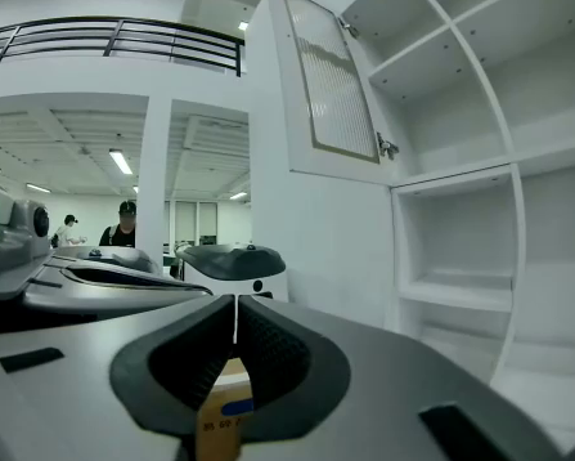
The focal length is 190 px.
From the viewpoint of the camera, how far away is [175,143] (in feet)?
7.52

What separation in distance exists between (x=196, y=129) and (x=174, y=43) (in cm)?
108.3

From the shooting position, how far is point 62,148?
5.105 ft

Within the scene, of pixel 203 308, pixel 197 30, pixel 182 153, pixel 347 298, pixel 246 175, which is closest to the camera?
pixel 203 308

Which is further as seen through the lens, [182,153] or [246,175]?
[246,175]

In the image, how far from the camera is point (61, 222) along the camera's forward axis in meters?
2.67

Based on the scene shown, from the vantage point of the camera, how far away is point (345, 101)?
0.39 metres

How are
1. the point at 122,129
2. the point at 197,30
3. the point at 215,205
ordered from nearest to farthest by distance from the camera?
the point at 197,30 < the point at 122,129 < the point at 215,205

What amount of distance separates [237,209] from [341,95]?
15.542 feet

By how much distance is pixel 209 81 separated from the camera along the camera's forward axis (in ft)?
4.71

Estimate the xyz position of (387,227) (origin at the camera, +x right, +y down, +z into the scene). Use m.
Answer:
(0.251, -0.004, 0.483)

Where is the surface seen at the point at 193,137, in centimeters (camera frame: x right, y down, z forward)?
(-119.2, -121.7, 214.4)

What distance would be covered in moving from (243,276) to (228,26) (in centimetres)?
468.6

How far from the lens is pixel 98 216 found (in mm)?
3216

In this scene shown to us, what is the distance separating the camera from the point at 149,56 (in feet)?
4.06

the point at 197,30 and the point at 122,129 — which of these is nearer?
the point at 197,30

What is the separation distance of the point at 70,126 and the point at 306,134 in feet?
10.49

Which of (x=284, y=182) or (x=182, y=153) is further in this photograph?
(x=182, y=153)

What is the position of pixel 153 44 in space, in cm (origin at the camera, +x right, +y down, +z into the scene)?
(-135.3, -203.2, 121.2)

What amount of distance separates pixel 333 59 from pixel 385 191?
35.1cm

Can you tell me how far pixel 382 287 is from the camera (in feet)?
2.46

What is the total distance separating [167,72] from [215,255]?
5.754 feet

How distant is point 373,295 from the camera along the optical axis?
778 mm
